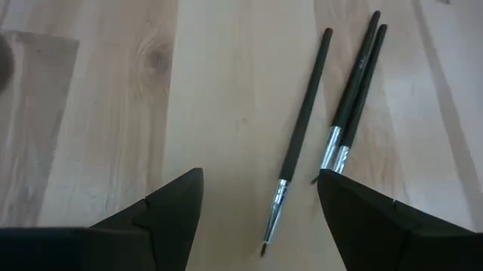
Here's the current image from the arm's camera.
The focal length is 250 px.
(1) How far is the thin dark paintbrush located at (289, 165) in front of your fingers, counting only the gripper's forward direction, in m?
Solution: Approx. 0.014 meters.
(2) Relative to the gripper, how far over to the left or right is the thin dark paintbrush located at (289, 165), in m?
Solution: Right 0.013 meters.
